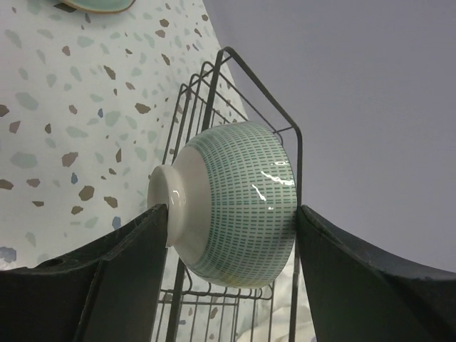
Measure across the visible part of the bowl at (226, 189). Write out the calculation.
Real span ~ 9.1 cm
Edge pixels: (196, 136), (266, 285)
Span in the image = sqrt((266 - 196)**2 + (285 - 136)**2) = 165 px
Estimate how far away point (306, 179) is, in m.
0.642
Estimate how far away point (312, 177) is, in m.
0.630
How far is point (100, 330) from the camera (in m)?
0.072
